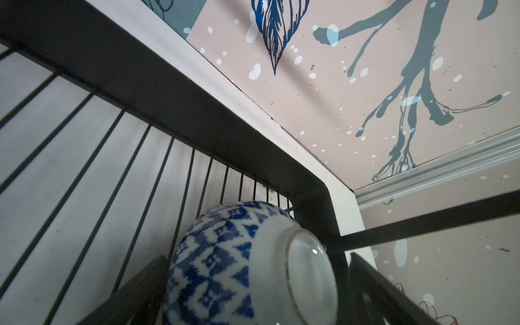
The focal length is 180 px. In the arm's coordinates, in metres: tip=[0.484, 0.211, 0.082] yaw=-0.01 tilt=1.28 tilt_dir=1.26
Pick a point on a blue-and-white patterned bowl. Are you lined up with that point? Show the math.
Blue-and-white patterned bowl: pixel (225, 270)
Going straight down, the gripper lands at: (259, 264)
Error right in the picture ≈ -0.017 m
Error up in the picture ≈ -0.004 m
Picture right, in the arm's axes = (cos(yaw), sin(yaw)) = (cos(-0.01), sin(-0.01)) = (1.000, -0.010)
Picture up, in the arm's axes = (-sin(yaw), cos(yaw)) = (0.010, 1.000)
Move = error right × picture right + error up × picture up = -0.017 × (1.000, -0.010) + (-0.004) × (0.010, 1.000) = (-0.017, -0.004) m
New position = tip + move = (0.484, 0.211) + (-0.017, -0.004) = (0.467, 0.207) m
Distance to move = √((-0.017)² + (-0.004)²) = 0.017 m
Lined up (within 0.02 m)? 0.017 < 0.02, so yes
